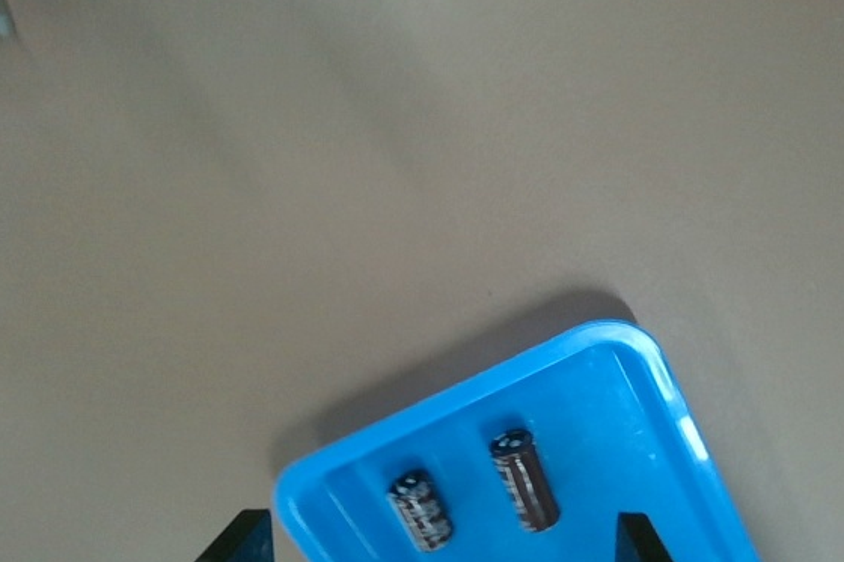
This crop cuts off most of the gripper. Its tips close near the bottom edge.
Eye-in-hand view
Is the capacitor seen at (514, 455) left or right of the gripper, and by how much?
Estimate: 3.1cm to the right.

What's the depth of the capacitor seen at (514, 455) in this frame?
Its depth is about 35.9cm.

